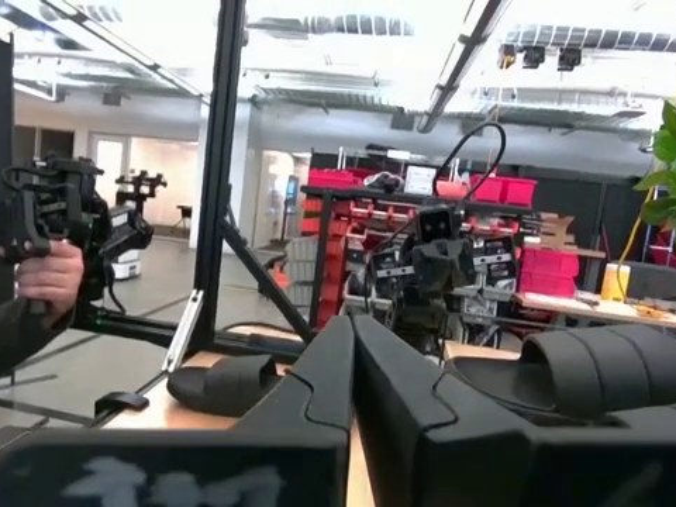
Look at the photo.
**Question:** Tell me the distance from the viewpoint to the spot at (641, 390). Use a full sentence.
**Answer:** The camera sees the spot at (641, 390) at a depth of 265 mm.

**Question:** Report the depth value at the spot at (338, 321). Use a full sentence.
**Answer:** The estimated depth of the spot at (338, 321) from the camera is 100 mm.

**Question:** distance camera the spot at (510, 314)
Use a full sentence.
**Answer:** From the lens, the spot at (510, 314) is about 2181 mm away.

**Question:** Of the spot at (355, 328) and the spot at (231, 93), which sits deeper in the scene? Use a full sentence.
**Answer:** Looking at the spot at (355, 328) and the spot at (231, 93), the one further back is the spot at (231, 93).

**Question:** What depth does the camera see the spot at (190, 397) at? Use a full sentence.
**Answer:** The distance between the lens and the spot at (190, 397) is 552 mm.

